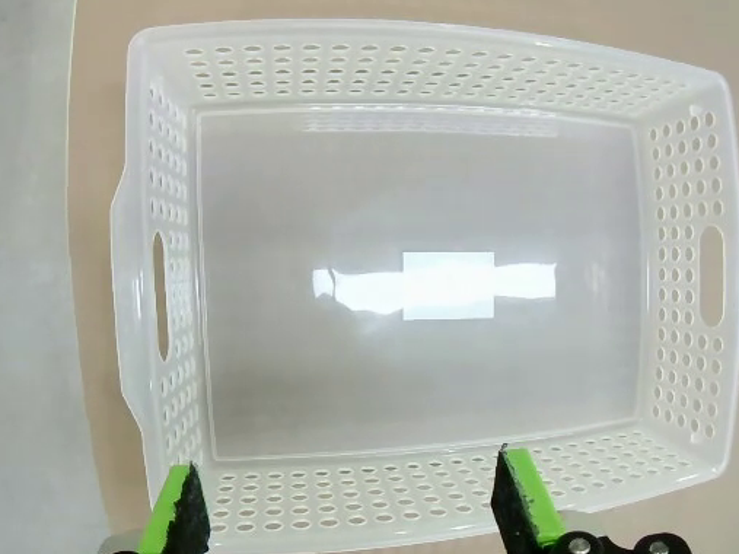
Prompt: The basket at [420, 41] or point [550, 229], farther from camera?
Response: Point [550, 229], it's more distant.

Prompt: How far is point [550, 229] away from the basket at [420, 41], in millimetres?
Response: Around 132 millimetres.

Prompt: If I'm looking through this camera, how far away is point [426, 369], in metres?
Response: Approximately 0.272 metres.

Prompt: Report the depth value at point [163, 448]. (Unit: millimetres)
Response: Point [163, 448] sits about 190 millimetres away.

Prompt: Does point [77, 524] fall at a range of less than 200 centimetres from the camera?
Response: yep

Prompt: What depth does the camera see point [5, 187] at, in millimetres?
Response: Point [5, 187] sits about 987 millimetres away.

